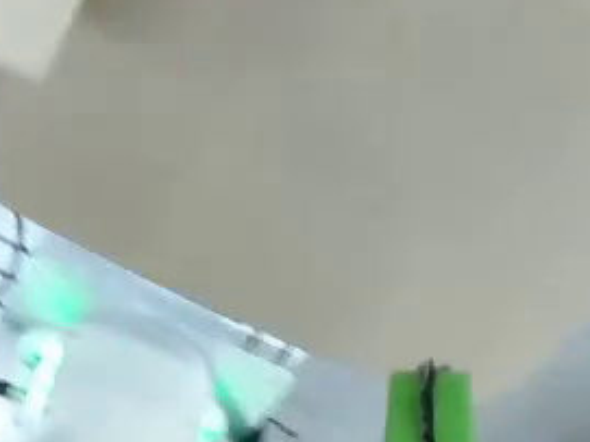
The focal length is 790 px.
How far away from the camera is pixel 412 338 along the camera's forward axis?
1.499 ft

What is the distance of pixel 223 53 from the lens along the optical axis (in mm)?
365

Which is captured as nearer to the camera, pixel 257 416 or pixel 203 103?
pixel 203 103

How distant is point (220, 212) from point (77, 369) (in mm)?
229

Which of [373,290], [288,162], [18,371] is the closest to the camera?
[288,162]

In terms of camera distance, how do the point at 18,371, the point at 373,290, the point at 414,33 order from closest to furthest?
the point at 414,33, the point at 373,290, the point at 18,371

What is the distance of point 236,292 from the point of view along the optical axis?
0.434 metres

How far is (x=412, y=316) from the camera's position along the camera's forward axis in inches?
17.64

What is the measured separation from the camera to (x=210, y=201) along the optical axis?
405 millimetres

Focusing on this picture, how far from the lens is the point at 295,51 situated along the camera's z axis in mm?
366

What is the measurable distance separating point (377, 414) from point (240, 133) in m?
1.452

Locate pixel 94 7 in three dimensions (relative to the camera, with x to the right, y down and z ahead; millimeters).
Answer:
(-96, -100, 351)

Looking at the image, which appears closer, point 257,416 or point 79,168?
point 79,168

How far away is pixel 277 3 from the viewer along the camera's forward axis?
1.160ft

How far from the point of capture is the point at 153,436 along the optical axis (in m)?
0.534

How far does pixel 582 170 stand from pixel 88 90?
0.263m

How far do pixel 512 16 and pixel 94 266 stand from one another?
0.376 metres

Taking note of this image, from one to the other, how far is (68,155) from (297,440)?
1503mm

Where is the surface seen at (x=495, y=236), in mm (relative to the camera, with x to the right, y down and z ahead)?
(111, 9, 422)

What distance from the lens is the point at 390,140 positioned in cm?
39.1

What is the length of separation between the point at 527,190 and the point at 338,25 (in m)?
0.139

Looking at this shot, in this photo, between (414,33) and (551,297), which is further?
(551,297)

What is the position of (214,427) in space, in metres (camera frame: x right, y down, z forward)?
(-0.070, 0.174, 0.642)
